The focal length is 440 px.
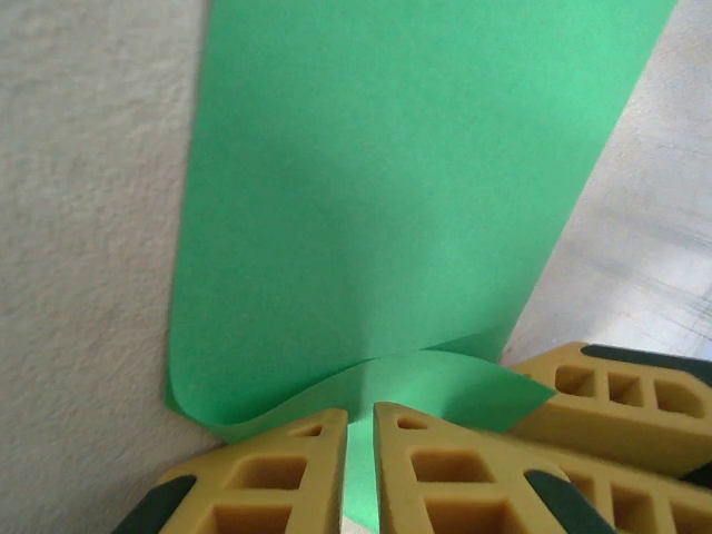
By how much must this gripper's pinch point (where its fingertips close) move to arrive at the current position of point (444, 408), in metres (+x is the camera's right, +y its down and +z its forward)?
(0.024, 0.004, 0.020)

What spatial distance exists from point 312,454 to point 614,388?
0.094 m

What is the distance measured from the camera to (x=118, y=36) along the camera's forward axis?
0.134 ft

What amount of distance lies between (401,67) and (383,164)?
0.047ft

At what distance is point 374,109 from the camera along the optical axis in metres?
0.064

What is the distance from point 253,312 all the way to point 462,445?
41mm

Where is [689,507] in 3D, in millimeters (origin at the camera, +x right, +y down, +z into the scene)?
(69, 50, 89)

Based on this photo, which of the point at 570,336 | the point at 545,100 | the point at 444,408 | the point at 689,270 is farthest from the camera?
the point at 689,270

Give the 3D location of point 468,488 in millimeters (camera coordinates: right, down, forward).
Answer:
(16, 31, 59)

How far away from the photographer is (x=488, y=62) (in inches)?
2.91

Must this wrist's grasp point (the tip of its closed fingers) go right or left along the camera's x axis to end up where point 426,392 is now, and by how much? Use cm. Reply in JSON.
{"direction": "right", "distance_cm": 1.8}

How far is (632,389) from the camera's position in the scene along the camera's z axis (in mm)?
116

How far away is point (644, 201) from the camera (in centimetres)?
15.4

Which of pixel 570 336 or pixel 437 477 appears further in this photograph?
pixel 570 336

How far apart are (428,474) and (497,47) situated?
73 mm

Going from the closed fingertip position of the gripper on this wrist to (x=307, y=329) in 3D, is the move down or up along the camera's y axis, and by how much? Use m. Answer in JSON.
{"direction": "up", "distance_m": 0.023}

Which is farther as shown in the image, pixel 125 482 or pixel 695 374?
pixel 695 374

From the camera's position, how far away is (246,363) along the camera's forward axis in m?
0.070

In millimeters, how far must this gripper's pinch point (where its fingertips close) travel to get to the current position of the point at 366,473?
25

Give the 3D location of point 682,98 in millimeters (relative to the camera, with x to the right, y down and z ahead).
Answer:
(103, -52, 134)

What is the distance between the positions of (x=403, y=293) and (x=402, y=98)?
3.8 cm

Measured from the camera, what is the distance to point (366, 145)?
0.215 ft

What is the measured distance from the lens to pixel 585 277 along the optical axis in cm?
15.0

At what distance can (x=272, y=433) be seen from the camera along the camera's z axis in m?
0.078

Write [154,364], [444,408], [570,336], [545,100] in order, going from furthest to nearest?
1. [570,336]
2. [444,408]
3. [545,100]
4. [154,364]

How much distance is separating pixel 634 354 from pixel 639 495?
0.145ft

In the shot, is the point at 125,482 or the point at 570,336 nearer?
the point at 125,482
